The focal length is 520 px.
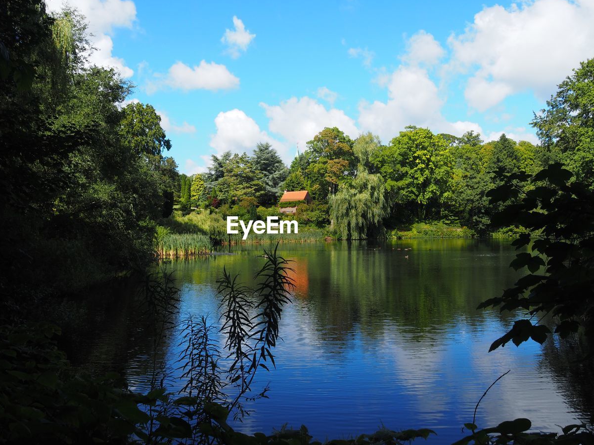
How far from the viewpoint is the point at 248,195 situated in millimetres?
51369

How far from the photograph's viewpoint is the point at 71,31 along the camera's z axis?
1696 centimetres

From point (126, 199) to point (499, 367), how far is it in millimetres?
14243

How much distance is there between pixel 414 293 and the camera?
46.1 ft

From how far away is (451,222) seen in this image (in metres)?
45.6

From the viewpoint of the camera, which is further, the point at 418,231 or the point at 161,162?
the point at 418,231

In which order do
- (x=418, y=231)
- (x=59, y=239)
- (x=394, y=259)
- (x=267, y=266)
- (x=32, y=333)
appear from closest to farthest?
(x=32, y=333)
(x=267, y=266)
(x=59, y=239)
(x=394, y=259)
(x=418, y=231)

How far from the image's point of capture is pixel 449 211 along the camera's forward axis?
154 feet

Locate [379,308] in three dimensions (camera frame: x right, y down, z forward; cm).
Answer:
(187, 197, 1190)

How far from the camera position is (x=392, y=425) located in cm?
520

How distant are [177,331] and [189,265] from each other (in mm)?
12440

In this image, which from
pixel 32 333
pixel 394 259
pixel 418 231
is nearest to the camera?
pixel 32 333

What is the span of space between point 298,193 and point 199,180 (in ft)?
48.9

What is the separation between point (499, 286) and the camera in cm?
1444

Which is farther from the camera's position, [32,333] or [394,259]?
[394,259]

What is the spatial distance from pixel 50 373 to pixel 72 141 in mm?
5009

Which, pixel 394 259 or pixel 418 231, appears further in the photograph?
pixel 418 231

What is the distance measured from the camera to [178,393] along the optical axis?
5.93 m

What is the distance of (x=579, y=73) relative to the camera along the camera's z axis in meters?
26.1

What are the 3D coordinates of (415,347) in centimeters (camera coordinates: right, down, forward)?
(192, 203, 845)

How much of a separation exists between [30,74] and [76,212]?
11.3 metres

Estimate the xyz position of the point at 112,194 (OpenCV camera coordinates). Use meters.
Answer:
(-5.63, -0.86, 16.04)

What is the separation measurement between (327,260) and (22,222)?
17471 millimetres
